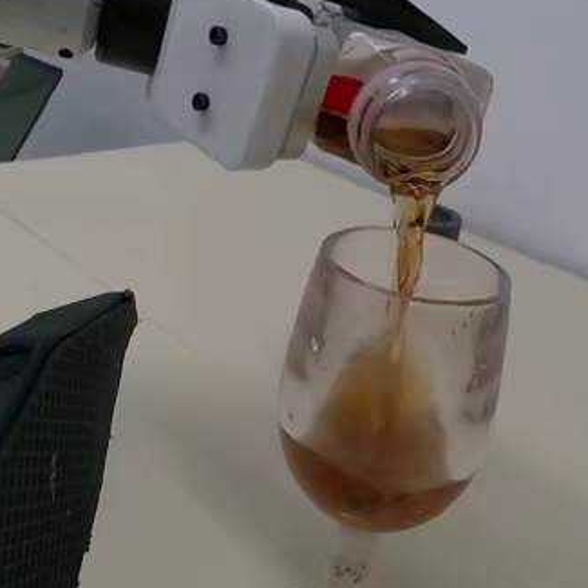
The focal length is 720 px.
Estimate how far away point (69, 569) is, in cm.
7.6
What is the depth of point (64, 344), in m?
0.077
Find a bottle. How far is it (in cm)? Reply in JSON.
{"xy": [404, 107], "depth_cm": 19.9}
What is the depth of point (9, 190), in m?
0.645
